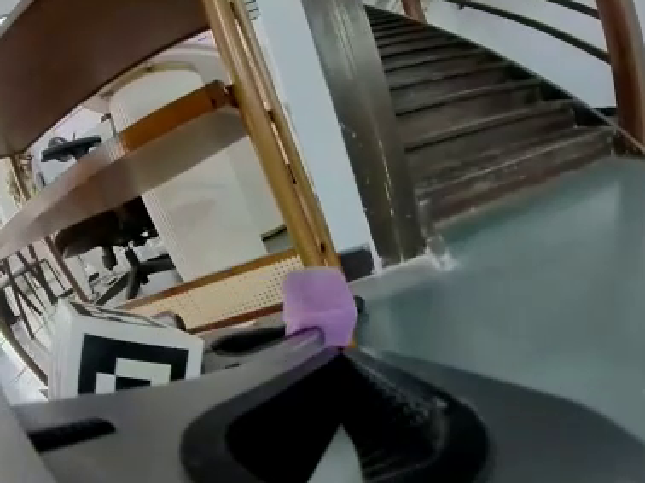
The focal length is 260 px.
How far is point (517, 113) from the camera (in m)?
0.983
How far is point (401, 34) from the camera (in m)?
1.893
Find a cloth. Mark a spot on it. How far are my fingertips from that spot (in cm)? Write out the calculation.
Where the fingertips would meet: at (327, 345), depth ≈ 10.7 cm
Cloth: at (319, 302), depth ≈ 23.2 cm
Forward = object depth - fingertip depth = 23.2 - 10.7 = 12.5 cm
Right of the fingertips ≈ -1.5 cm
Down from the fingertips ≈ 2.0 cm
Straight-line distance = √(forward² + right² + down²) = √(12.5² + (-1.5)² + 2.0²) = 12.7 cm
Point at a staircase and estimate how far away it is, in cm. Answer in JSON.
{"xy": [512, 132], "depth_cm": 101.7}
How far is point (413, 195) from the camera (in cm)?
64.4
